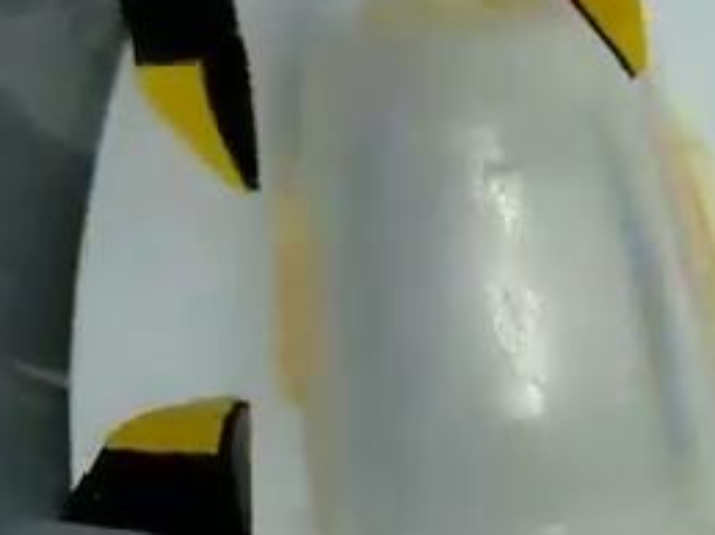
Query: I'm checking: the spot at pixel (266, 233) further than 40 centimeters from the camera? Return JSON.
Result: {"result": false}
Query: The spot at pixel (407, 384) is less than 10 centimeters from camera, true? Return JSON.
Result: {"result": false}
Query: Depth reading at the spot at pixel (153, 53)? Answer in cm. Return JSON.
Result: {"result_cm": 14.2}
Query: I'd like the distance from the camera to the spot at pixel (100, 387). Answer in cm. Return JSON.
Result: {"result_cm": 24.3}
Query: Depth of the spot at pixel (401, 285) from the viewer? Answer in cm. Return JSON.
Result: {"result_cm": 22.1}
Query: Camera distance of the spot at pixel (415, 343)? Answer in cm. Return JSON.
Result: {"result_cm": 21.3}
